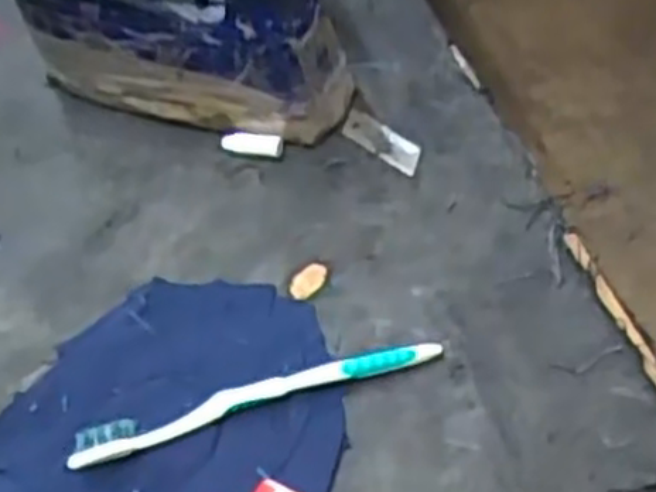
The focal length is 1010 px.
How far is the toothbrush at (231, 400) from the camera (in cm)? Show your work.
Opposite edges: (67, 458), (438, 343)
Physical size parallel to the image plane ~ 18.6 cm
Size in pixels = sqrt((438 - 67)**2 + (458 - 343)**2) = 388 px
Distance = focal length * physical size / size in pixels = 1010 * 18.6 / 388 = 48.4 cm
